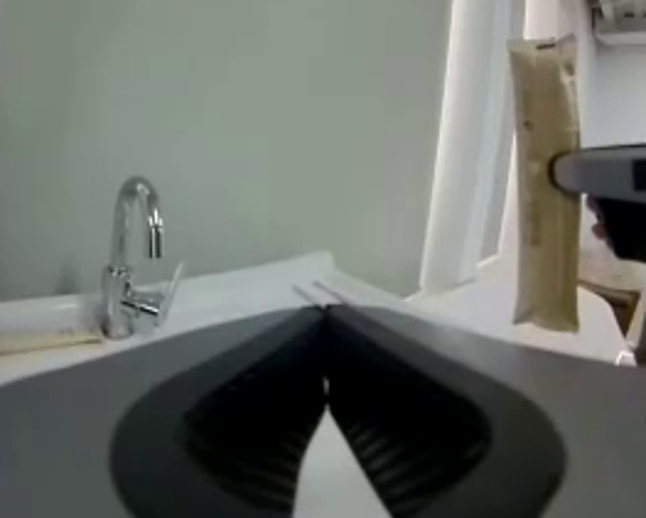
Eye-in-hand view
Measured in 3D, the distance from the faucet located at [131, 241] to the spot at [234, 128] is 0.395 m.
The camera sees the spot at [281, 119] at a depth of 0.858 m.
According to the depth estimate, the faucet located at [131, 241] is 0.499 m from the camera.
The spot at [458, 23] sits 1.305 m from the camera.
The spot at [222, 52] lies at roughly 0.683 m from the camera.
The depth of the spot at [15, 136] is 0.489 m.
